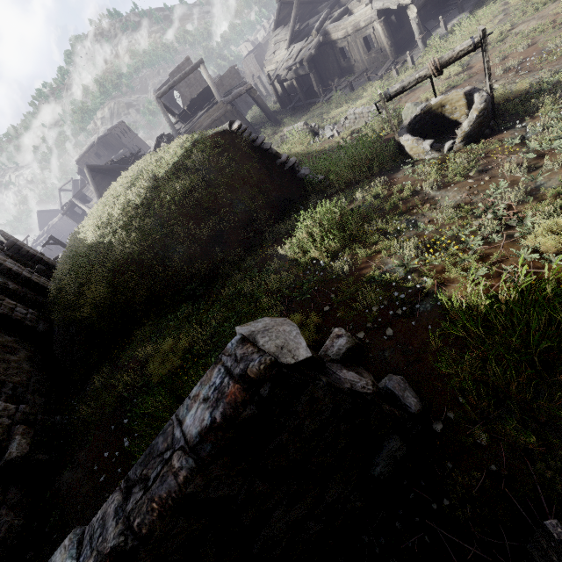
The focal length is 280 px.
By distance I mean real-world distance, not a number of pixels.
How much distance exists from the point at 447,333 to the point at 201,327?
172 inches

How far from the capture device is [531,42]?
370 inches

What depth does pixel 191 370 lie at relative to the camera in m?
4.59

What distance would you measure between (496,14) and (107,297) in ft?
66.3

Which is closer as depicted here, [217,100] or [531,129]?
[531,129]

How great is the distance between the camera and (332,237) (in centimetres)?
552

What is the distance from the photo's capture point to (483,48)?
586 centimetres

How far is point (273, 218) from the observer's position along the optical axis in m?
7.87

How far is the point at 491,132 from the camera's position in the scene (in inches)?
259

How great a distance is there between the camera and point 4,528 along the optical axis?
3727 mm

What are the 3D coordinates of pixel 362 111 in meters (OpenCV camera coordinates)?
(3.27, -6.85, 11.33)

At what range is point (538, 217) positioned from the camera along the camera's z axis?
13.3ft

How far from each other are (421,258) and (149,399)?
4.76 metres

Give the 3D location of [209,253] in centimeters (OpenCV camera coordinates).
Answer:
(-186, -72, 731)

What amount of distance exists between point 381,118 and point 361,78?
10.1 metres

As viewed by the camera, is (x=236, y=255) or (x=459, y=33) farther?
(x=459, y=33)

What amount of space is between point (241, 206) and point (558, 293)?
646 cm

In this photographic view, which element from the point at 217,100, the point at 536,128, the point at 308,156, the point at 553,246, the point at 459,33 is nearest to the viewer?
the point at 553,246

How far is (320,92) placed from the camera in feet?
68.3

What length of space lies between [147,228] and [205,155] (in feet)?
7.98

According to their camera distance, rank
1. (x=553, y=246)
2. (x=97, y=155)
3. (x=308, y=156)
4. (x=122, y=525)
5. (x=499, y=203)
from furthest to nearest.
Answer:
(x=97, y=155) > (x=308, y=156) > (x=499, y=203) > (x=553, y=246) > (x=122, y=525)

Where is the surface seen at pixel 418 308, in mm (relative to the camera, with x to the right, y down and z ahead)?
(1884, 379, 3852)
